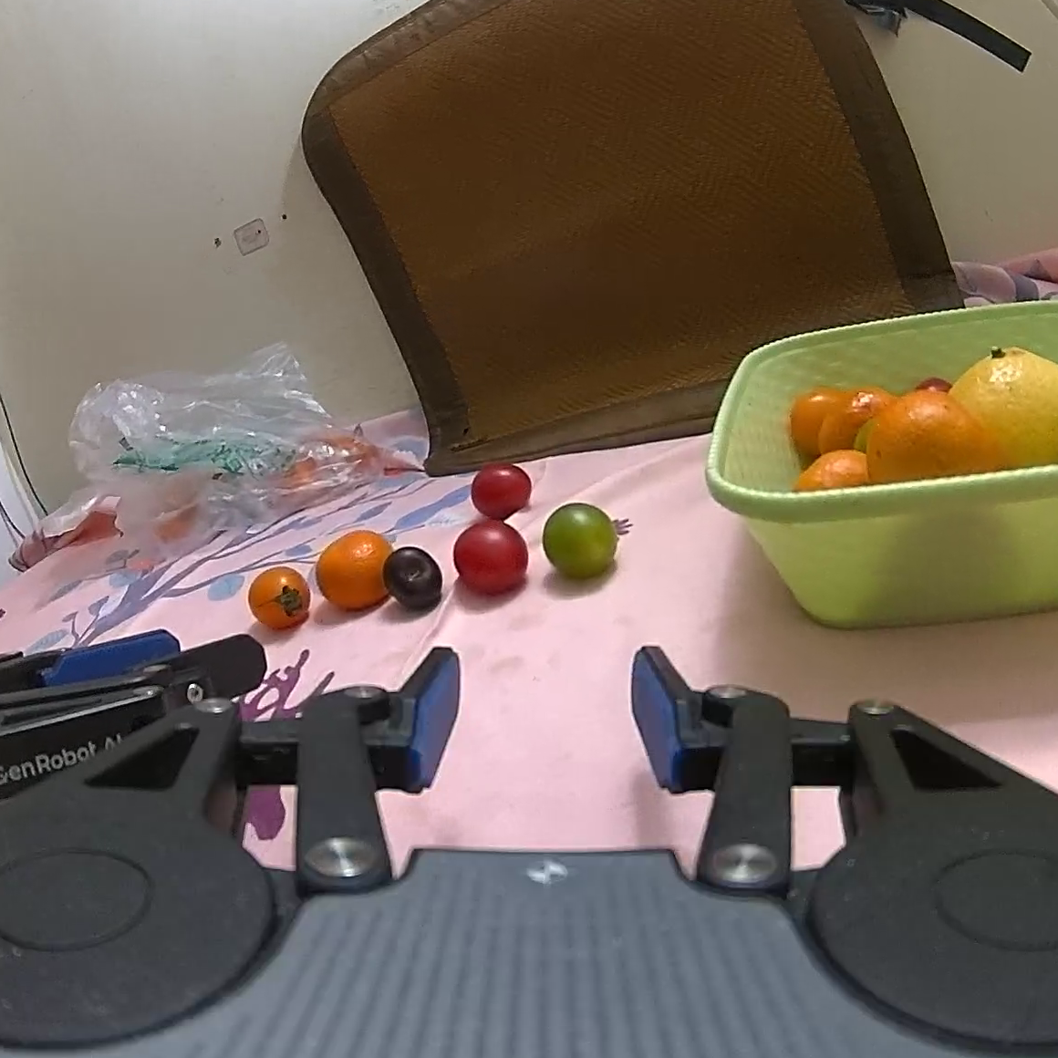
* **the orange at pixel column 347, row 569 ↔ the green fruit at pixel column 581, row 540 distance:** 10.8 centimetres
* **the green fruit at pixel column 581, row 540 width (real):** 2.9 centimetres
* **shallower of the green basket at pixel column 996, row 544 and the green fruit at pixel column 581, row 540:** The green basket
